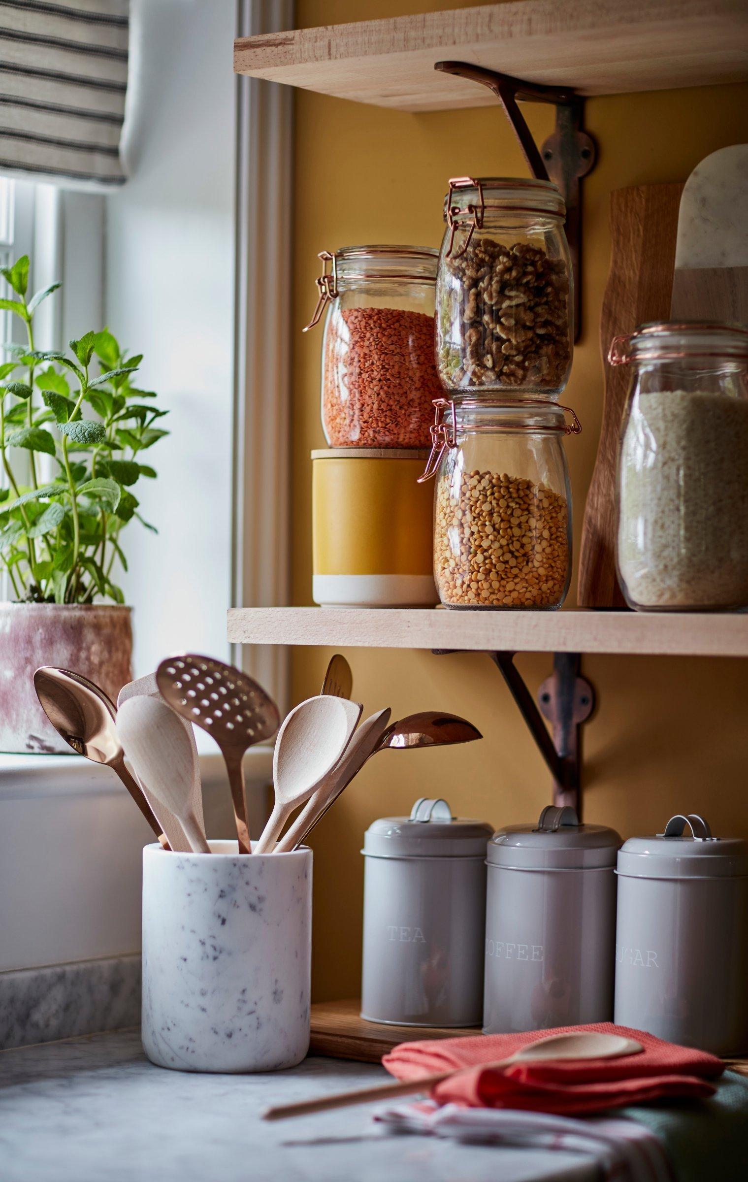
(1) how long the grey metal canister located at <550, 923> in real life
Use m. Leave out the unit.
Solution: 0.17
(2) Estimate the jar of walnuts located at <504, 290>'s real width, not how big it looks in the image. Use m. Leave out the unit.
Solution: 0.10
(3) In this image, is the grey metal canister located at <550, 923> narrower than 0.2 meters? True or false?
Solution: True.
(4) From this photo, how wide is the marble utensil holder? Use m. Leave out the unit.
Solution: 0.12
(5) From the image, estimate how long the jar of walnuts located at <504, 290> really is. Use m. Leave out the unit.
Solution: 0.16
